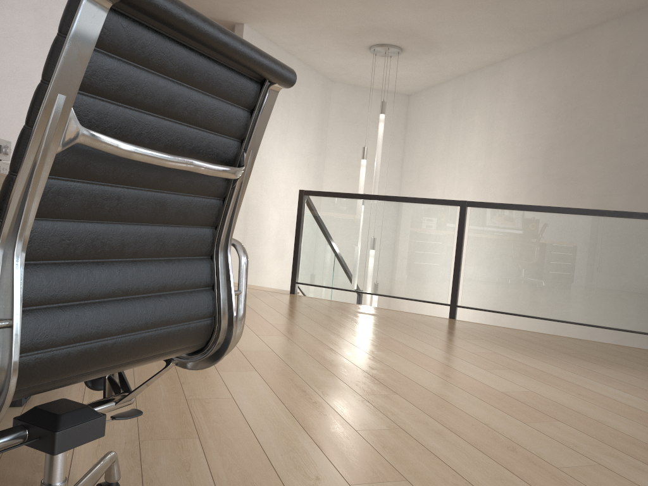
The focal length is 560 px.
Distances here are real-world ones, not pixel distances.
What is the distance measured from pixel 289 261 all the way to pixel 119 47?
6.56m

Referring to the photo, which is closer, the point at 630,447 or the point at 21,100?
the point at 630,447

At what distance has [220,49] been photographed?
0.84m

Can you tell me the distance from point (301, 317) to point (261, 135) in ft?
10.3

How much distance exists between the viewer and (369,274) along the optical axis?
507 centimetres

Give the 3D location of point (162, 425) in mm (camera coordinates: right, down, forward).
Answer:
(-529, 600, 1844)

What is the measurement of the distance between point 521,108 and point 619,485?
490 cm

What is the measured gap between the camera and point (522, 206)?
450 centimetres

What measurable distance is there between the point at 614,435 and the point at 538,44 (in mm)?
4586

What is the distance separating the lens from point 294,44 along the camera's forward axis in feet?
21.0

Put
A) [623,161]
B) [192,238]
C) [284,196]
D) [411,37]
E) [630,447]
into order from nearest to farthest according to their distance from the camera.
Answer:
[192,238] < [630,447] < [623,161] < [411,37] < [284,196]

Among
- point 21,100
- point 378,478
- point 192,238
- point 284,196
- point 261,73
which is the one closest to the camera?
point 261,73

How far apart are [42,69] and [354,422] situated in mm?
2106

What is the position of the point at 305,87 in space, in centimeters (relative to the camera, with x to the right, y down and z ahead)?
(-23, -200, 721)

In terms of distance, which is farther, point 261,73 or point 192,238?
point 192,238

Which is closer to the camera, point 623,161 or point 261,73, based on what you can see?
point 261,73

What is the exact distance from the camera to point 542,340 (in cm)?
411

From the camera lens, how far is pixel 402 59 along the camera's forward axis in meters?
6.60

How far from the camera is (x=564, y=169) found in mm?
5291

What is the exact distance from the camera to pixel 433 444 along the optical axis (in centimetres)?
189

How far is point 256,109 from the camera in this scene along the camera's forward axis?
1.03 metres

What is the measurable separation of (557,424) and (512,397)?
1.09ft

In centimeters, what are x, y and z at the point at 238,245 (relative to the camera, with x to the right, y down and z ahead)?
(-17, 1, 114)
